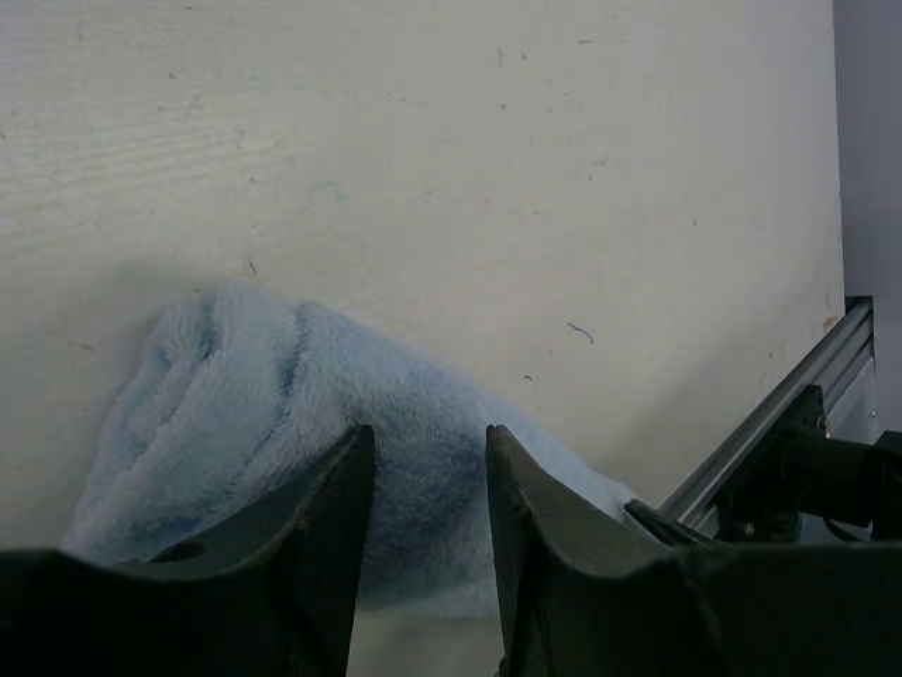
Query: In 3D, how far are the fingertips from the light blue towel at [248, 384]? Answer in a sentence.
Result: The Euclidean distance from the gripper fingertips to the light blue towel is 0.048 m.
